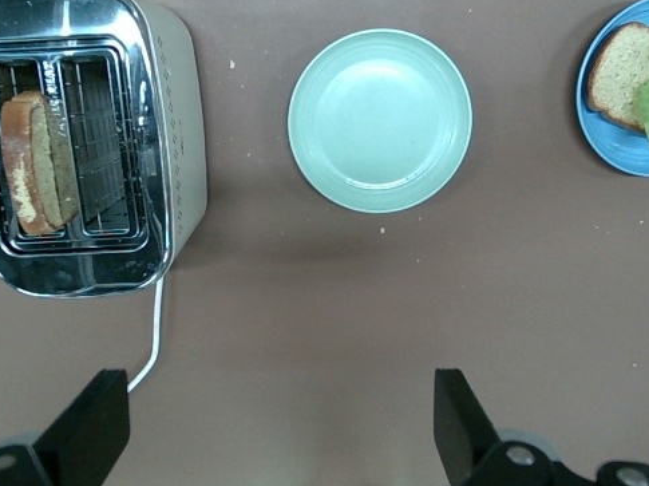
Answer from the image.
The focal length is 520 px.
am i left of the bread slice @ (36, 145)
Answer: no
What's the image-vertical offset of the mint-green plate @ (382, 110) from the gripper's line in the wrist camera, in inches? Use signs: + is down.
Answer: -4.2
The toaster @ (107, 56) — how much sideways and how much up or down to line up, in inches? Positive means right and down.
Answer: [-5.7, -5.4]
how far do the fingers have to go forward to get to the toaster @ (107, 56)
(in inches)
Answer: 9.1
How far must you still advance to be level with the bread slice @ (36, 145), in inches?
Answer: 8.1
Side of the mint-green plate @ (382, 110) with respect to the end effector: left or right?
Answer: right
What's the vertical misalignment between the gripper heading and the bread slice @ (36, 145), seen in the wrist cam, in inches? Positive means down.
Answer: -2.8
